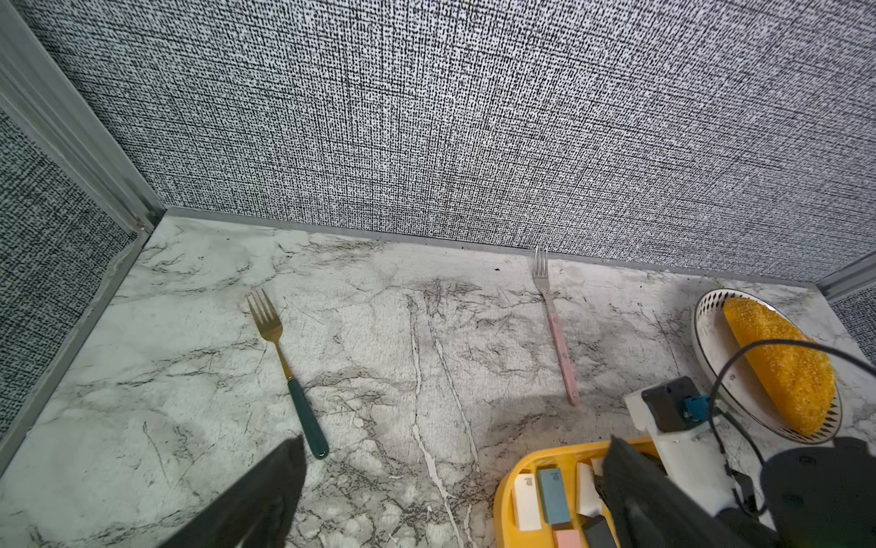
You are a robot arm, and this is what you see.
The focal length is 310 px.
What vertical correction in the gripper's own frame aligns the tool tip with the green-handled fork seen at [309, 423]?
Down: 17.1 centimetres.
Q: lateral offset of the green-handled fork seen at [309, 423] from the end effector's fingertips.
Left: 13.9 centimetres.
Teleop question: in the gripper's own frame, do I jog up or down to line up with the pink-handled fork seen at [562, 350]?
Down.
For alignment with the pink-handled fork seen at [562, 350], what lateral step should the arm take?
Right: 15.0 centimetres.
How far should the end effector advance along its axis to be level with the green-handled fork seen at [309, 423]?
About 14.9 centimetres.
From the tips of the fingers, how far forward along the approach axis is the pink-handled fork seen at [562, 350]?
About 25.5 centimetres.
